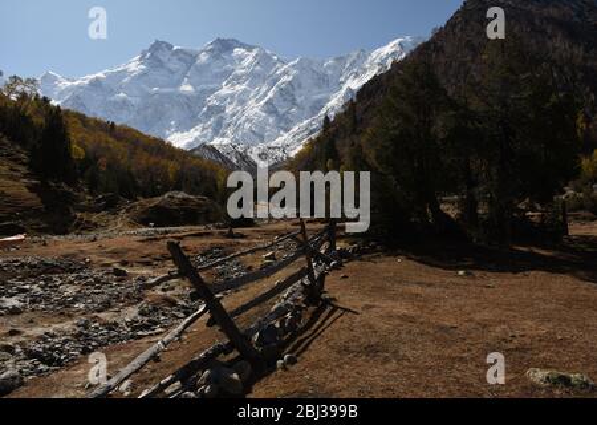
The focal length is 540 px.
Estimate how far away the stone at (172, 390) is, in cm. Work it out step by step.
Edges: (164, 395), (182, 384)
Actual size: about 38.6 cm
Apparent size = sqrt((182 - 164)^2 + (395 - 384)^2) = 21 px
Depth = focal length * actual size / apparent size = 540 * 38.6 / 21 = 992.6 cm
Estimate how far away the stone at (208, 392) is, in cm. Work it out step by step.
Edges: (198, 391), (218, 391)
Actual size: about 36.8 cm
Apparent size = 218 - 198 = 20 px
Depth = focal length * actual size / apparent size = 540 * 36.8 / 20 = 993.6 cm
